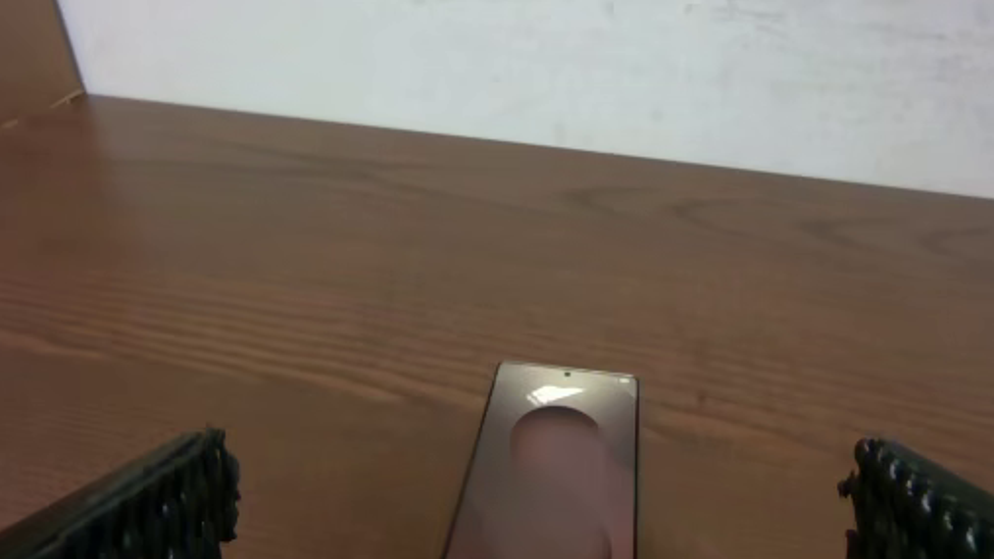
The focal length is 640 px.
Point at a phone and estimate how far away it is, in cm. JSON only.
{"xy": [540, 542], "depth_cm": 26.5}
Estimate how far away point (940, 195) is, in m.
0.596
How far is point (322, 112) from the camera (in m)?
0.611
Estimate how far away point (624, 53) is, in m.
0.556
